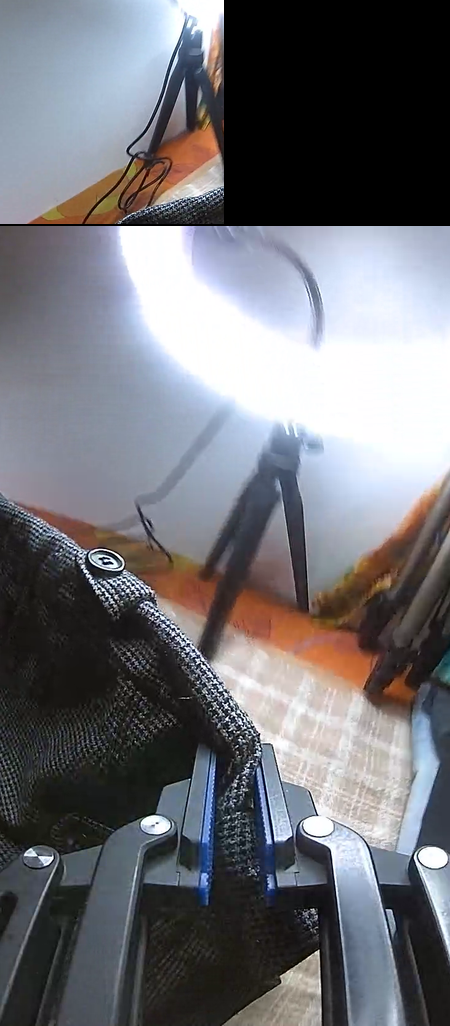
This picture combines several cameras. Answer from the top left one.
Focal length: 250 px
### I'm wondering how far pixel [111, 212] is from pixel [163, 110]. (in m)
0.147

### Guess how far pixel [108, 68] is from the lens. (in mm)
287

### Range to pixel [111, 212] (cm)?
28.2

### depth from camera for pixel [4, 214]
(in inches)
10.8

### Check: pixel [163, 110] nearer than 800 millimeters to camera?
yes

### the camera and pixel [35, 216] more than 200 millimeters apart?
yes

